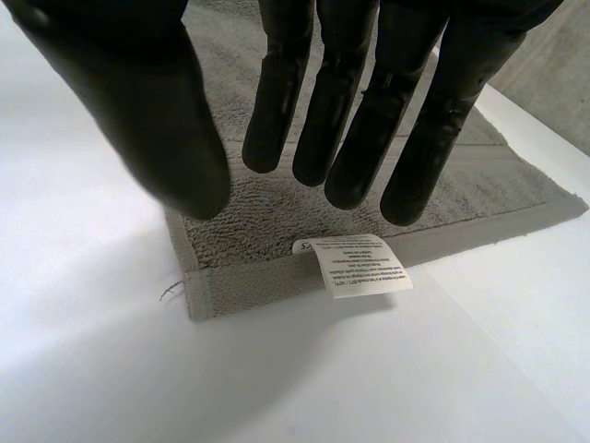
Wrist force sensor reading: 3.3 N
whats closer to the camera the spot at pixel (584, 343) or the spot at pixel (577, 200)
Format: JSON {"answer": "spot at pixel (584, 343)"}
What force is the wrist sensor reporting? 3.3 N
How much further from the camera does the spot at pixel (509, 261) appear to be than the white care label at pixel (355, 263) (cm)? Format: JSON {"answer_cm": 8.8}
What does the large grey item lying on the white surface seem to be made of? Terry cloth fabric
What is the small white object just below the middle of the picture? It is a fabric tag with printed text on it.
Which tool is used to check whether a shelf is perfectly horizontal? A spirit level
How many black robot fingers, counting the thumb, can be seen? Five
